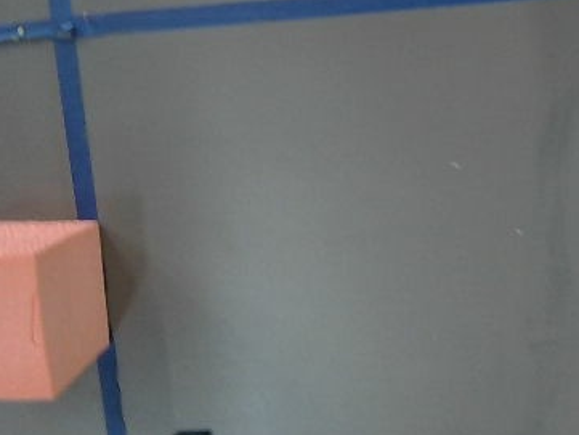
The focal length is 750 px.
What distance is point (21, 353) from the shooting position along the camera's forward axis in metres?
0.321

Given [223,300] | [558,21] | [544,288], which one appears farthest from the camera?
[223,300]

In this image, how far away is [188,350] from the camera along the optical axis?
37.7 cm

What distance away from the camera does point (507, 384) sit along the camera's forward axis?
0.358 meters

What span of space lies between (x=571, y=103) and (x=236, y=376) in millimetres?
207

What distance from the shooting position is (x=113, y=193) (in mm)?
365

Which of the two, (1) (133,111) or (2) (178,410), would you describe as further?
(2) (178,410)

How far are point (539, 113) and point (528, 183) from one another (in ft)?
0.109

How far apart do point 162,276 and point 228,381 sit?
0.199 ft

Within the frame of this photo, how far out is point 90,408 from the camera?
390 millimetres

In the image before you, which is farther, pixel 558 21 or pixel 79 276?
pixel 79 276

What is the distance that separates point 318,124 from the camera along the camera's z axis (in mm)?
343

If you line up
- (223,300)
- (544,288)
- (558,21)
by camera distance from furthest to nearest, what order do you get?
(223,300), (544,288), (558,21)

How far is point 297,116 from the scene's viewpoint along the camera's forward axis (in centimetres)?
34.4

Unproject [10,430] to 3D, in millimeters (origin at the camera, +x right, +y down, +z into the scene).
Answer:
(-139, 106, 399)

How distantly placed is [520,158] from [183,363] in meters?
0.191

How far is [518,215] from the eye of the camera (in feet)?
1.113

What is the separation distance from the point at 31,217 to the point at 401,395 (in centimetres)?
19.8

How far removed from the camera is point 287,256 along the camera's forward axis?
0.359 metres

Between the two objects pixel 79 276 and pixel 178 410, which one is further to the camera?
pixel 178 410

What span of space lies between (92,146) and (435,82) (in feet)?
0.534

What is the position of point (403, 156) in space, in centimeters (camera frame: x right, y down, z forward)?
(5.3, -2.8, 34.1)

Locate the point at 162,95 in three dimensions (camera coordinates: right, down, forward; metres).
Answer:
(-0.058, -0.056, 0.351)
